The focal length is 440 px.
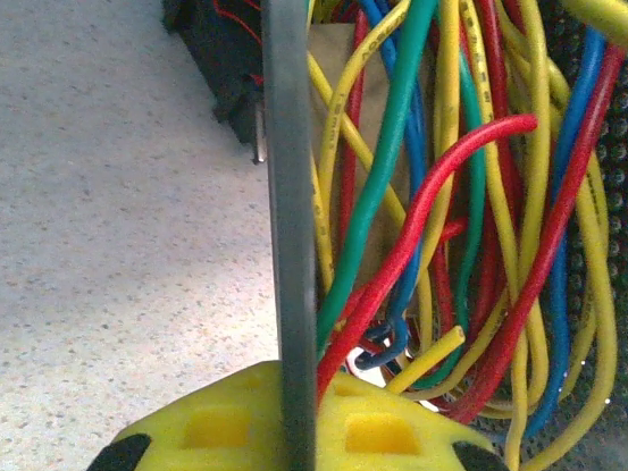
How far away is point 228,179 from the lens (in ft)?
1.288

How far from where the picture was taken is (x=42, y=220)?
320 mm

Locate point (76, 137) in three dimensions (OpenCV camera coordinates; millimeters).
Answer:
(-188, -77, 339)

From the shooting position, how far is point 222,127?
0.397m

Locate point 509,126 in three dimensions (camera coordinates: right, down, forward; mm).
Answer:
(44, -25, 100)

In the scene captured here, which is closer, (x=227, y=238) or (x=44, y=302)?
(x=44, y=302)

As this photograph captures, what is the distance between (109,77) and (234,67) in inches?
4.35

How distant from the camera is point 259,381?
81 millimetres

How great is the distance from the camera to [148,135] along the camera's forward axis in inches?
14.38

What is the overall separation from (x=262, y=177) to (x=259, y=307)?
11.8 centimetres

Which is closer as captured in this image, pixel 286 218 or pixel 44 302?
pixel 286 218

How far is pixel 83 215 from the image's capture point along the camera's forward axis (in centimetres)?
33.3

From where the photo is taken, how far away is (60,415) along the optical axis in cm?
30.8

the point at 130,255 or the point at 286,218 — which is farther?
the point at 130,255

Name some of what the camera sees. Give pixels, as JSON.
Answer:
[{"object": "cables", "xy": [443, 218]}]

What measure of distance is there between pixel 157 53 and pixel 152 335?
0.793ft

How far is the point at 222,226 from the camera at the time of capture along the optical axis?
38.3 cm
